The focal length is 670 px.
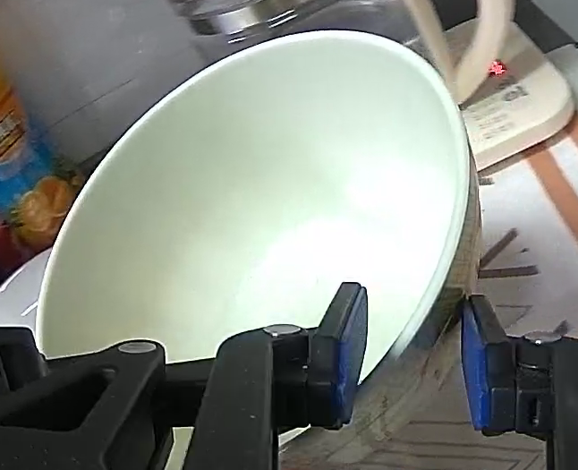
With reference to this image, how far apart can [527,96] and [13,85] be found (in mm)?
431

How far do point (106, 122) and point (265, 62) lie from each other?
16.11 inches

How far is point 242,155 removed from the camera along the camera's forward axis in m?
0.226

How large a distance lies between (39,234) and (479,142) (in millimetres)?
364

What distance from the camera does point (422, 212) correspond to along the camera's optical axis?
19.8cm

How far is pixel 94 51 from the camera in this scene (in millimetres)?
541

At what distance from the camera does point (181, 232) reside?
0.745 feet

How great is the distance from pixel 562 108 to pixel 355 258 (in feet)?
0.777

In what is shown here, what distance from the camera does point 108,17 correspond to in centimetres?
52.3

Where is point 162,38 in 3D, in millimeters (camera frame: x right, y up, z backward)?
(-111, 162, -539)

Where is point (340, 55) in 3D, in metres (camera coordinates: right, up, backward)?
(0.015, 0.054, -0.194)

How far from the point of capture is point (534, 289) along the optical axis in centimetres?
33.1

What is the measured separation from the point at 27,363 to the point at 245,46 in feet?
0.876

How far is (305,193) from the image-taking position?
0.226 m

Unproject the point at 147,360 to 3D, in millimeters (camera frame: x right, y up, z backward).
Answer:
(-21, -18, -95)

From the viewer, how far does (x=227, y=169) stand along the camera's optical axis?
8.95 inches

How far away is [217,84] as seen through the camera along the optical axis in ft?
0.716
